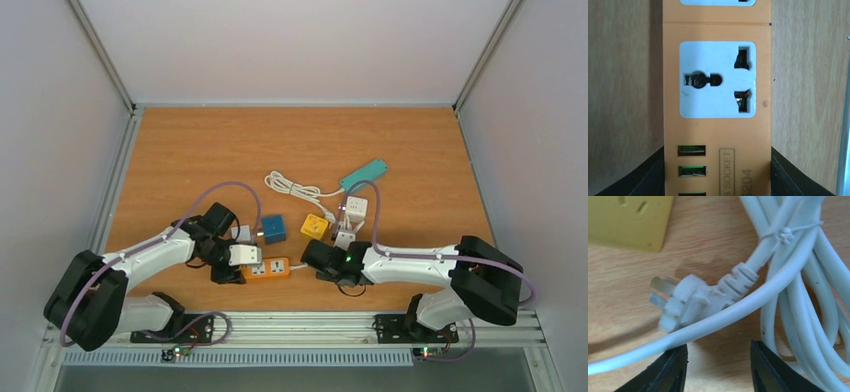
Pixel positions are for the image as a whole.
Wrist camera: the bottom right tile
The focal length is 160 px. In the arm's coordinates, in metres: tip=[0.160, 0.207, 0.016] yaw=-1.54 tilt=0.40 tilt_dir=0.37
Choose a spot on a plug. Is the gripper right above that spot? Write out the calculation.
Plug: pixel (684, 304)
Where the gripper would land: (721, 342)
Offset right in the image ≈ -0.015 m
Offset up in the image ≈ 0.029 m
Image right, in the arm's axes = (cos(yaw), sin(yaw)) = (cos(-1.54), sin(-1.54)) = (0.031, -1.000)
Image up, in the arm's axes = (-sin(yaw), cos(yaw)) = (1.000, 0.031)
Move = offset right * image right + offset up * image up = -0.015 * (0.031, -1.000) + 0.029 * (1.000, 0.031) = (0.029, 0.016) m
New position = tip + move = (0.160, 0.207) + (0.029, 0.016) = (0.189, 0.223) m
Distance to move = sqrt(0.029^2 + 0.016^2) = 0.033 m
Lined up (within 0.02 m)? 0.033 >= 0.02, so no
